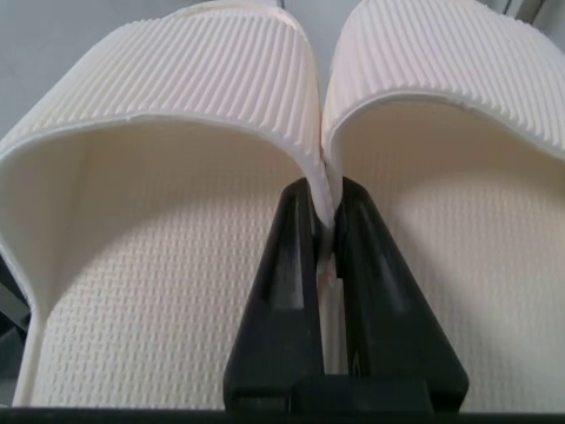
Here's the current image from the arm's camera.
- What's the 3D distance point (167, 54) to point (48, 116)? Round it.
- Approximately 4 centimetres.
- What's the 3D distance point (241, 141) to point (123, 164)? Round it.
- Approximately 4 centimetres.
- What's the 3D distance point (386, 192) to point (93, 205)? Round it.
- Approximately 10 centimetres.
- Which is farther away in this picture, point (93, 205) or point (48, 116)?
- Point (93, 205).
